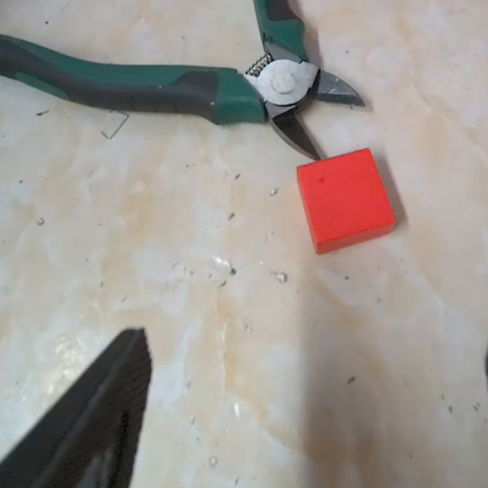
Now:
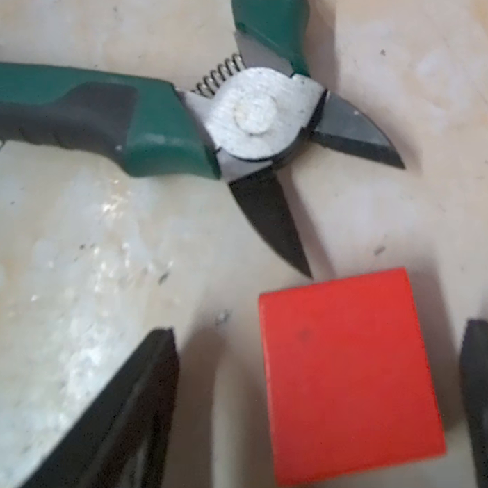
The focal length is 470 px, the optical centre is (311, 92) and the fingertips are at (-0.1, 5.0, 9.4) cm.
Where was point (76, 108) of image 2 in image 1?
[184, 86]
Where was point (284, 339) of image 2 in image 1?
[311, 183]
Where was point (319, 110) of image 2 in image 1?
[316, 80]
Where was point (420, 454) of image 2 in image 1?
[385, 224]
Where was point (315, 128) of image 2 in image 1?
[315, 90]
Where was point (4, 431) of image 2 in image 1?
[161, 258]
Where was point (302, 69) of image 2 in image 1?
[305, 59]
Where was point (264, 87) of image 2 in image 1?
[286, 69]
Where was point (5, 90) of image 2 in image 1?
[140, 79]
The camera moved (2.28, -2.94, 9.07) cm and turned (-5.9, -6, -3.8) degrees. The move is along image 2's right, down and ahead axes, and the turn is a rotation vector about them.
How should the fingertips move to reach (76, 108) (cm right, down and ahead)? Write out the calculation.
In image 1: (184, 86)
Lens distortion: small
With the camera's turn undone = (184, 86) rotated by (5.9, 6, 3.8) degrees = (237, 31)
Shift in x = 237 - 76 = 161 px
Pixels from centre = 237 - 311 = -74 px
Depth = (focal length · move right - pixels from centre · move ahead) / shift = (470 · 2.28 - (-74) · 9.07) / 161 = (1071.6 - (-671.18)) / 161 = 1742.78 / 161 = 10.8 cm
Right of the camera = (x - centre x) · depth / focal length = (76 - 311) · 10.8 / 470 = -5.4 cm
Down from the camera = (y - centre y) · depth / focal length = (108 - 92) · 10.8 / 470 = 0.4 cm
From the fingertips = (right, down, depth) - fingertips = (-5.4, 0.4, 10.8) - (-0.1, 5.0, 9.4) = (-5.3, -4.6, 1.4) cm
Between the fingers? no
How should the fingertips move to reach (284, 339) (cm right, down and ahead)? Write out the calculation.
In image 1: (311, 183)
Lens distortion: small
With the camera's turn undone = (311, 183) rotated by (5.9, 6, 3.8) degrees = (356, 135)
Shift in y = 135 - 339 = -204 px
Pixels from centre = 135 - 92 = 43 px
Depth = (focal length · move down - pixels from centre · move ahead) / shift = (470 · (-2.94) - 43 · 9.07) / (-204) = (-1381.8 - 390.01) / (-204) = -1771.81 / (-204) = 8.7 cm
Right of the camera ≈ -0.5 cm
Down from the camera ≈ 4.3 cm
From the fingertips = (right, down, depth) - fingertips = (-0.5, 4.3, 8.7) - (-0.1, 5.0, 9.4) = (-0.4, -0.7, -0.7) cm
Between the fingers? maybe
